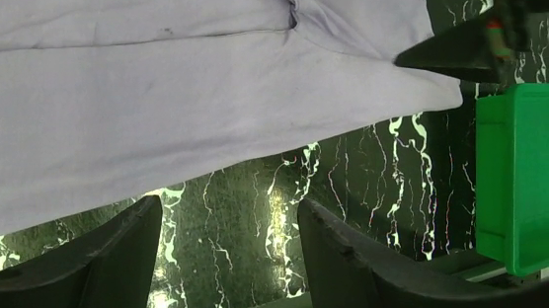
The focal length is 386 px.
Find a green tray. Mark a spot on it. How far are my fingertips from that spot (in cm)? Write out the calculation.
Where the fingertips would meet: pixel (229, 204), depth ≈ 14.9 cm
Green tray: pixel (509, 181), depth ≈ 48.5 cm
Forward = object depth - fingertip depth = 48.5 - 14.9 = 33.6 cm
Right of the fingertips ≈ 35.3 cm
Down from the fingertips ≈ 1.6 cm
Total distance = √(forward² + right² + down²) = √(33.6² + 35.3² + 1.6²) = 48.8 cm
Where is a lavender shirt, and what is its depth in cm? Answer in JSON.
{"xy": [115, 62], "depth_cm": 32.6}
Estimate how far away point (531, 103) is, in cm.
55.8
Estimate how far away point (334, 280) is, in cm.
9.9
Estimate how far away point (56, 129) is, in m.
0.313
